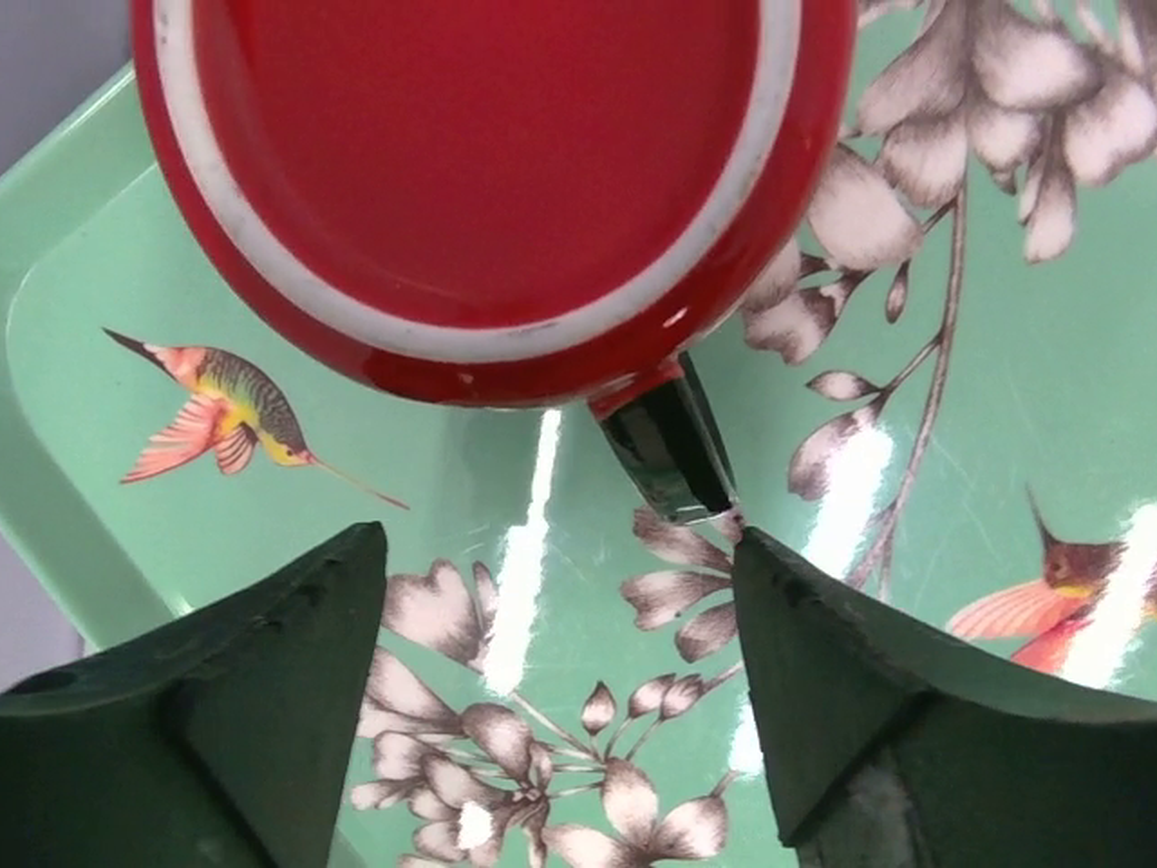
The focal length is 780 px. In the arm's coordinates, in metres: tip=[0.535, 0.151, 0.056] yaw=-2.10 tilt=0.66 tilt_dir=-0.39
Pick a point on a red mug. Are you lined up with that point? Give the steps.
Red mug: at (490, 181)
Where the gripper would land if it went straight down: (572, 491)
Error right in the picture ≈ -0.002 m
Error up in the picture ≈ 0.060 m
Picture right, in the arm's axes = (cos(yaw), sin(yaw)) = (cos(-2.10), sin(-2.10)) = (-0.505, -0.863)
Picture up, in the arm's axes = (-sin(yaw), cos(yaw)) = (0.863, -0.505)
Move = error right × picture right + error up × picture up = -0.002 × (-0.505, -0.863) + 0.060 × (0.863, -0.505) = (0.053, -0.029) m
Goal = tip + move = (0.535, 0.151) + (0.053, -0.029) = (0.588, 0.122) m
Length of the move = √(0.053² + (-0.029)²) = 0.060 m
Lined up (within 0.02 m)? 0.060 ≥ 0.02, so no
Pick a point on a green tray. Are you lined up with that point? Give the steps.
Green tray: at (1096, 369)
Where the gripper would land if it went straight down: (572, 491)
Error right in the picture ≈ 0.111 m
Error up in the picture ≈ 0.030 m
Picture right, in the arm's axes = (cos(yaw), sin(yaw)) = (cos(-2.10), sin(-2.10)) = (-0.505, -0.863)
Picture up, in the arm's axes = (-sin(yaw), cos(yaw)) = (0.863, -0.505)
Move = error right × picture right + error up × picture up = 0.111 × (-0.505, -0.863) + 0.030 × (0.863, -0.505) = (-0.030, -0.111) m
Goal = tip + move = (0.535, 0.151) + (-0.030, -0.111) = (0.505, 0.040) m
Length of the move = √((-0.030)² + (-0.111)²) = 0.115 m
Lined up (within 0.02 m)? 0.115 ≥ 0.02, so no
